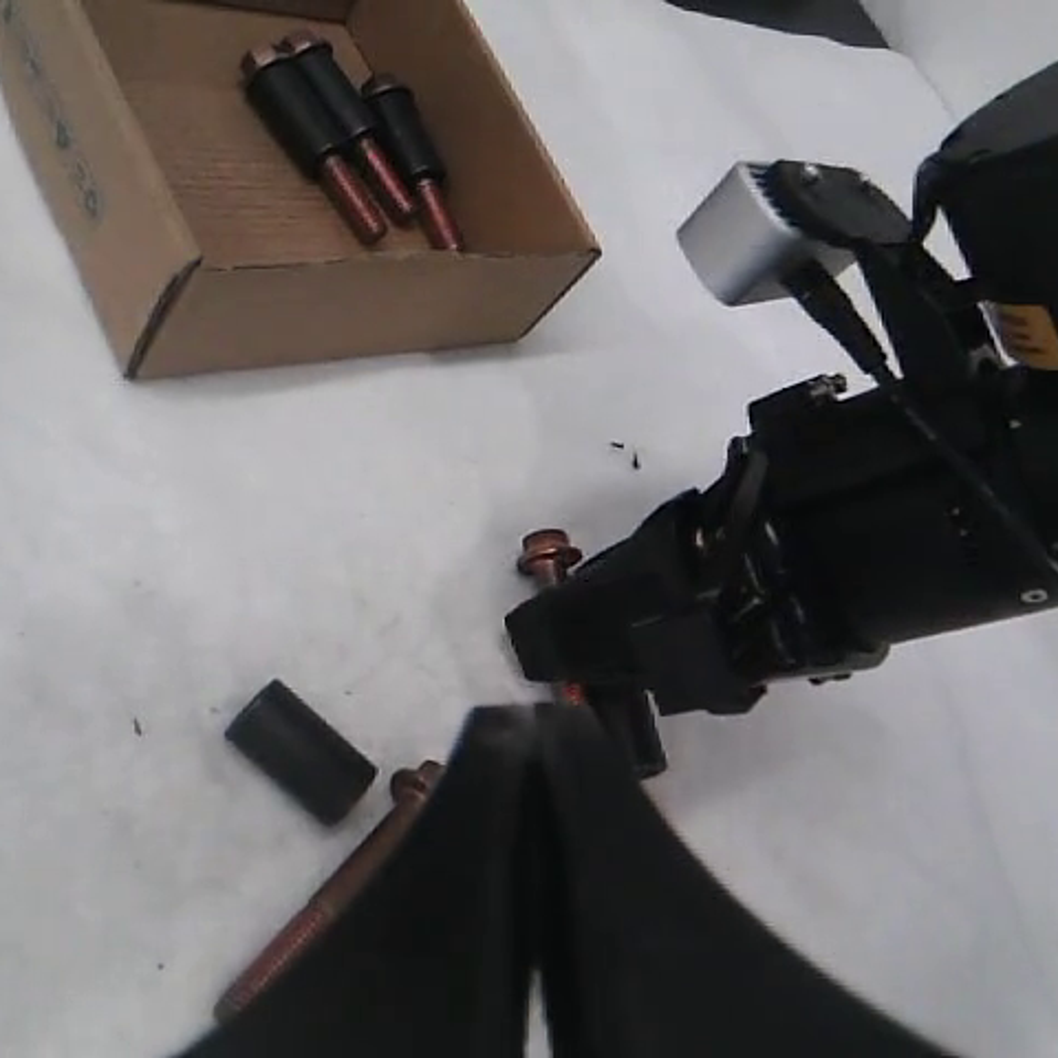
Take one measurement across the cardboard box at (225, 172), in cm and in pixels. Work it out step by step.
Physical size ≈ 15.6 cm
Edge pixels: (44, 190), (539, 141)
Size in the image = √((539 - 44)² + (190 - 141)²) = 497 px
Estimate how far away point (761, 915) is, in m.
0.323
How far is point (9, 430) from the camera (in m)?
0.267
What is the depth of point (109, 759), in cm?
24.1
